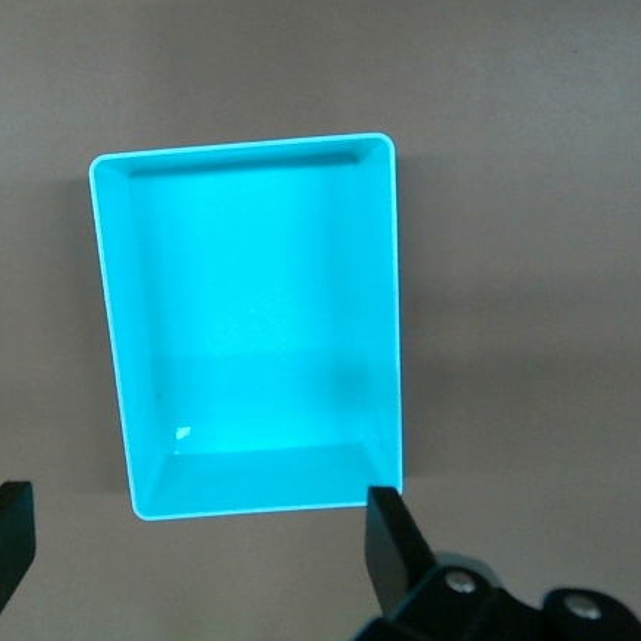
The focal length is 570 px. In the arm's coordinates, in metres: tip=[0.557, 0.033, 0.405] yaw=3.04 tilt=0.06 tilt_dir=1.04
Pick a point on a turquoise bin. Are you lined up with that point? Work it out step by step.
Turquoise bin: pixel (250, 260)
Spot straight below the gripper: (237, 282)
Gap right in the image ≈ 0.012 m
Gap up in the image ≈ 0.021 m
Image right, in the arm's axes = (cos(yaw), sin(yaw)) = (cos(3.04), sin(3.04)) = (-0.995, 0.101)
Image up, in the arm's axes = (-sin(yaw), cos(yaw)) = (-0.101, -0.995)
Move = gap right · image right + gap up · image up = 0.012 · (-0.995, 0.101) + 0.021 · (-0.101, -0.995) = (-0.014, -0.020) m
Goal = tip + move = (0.557, 0.033) + (-0.014, -0.020) = (0.543, 0.013) m
Distance to move = √((-0.014)² + (-0.020)²) = 0.024 m
Lined up (within 0.02 m)? 0.024 ≥ 0.02, so no
